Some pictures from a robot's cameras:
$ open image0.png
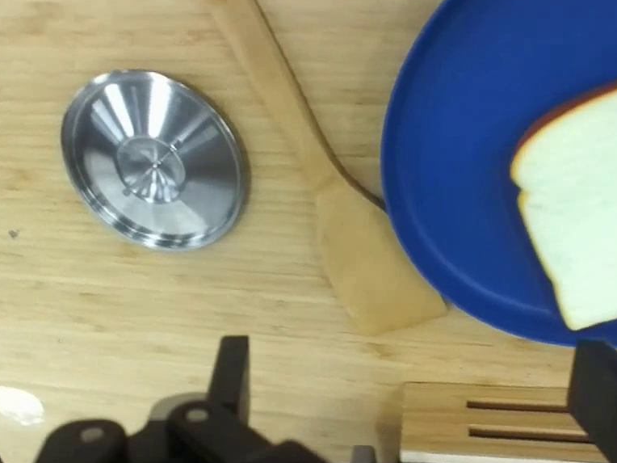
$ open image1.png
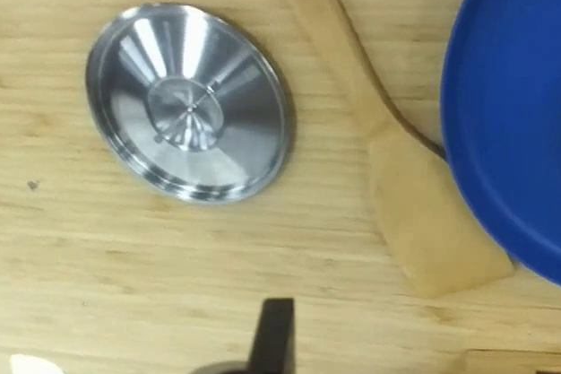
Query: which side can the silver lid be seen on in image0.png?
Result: Left
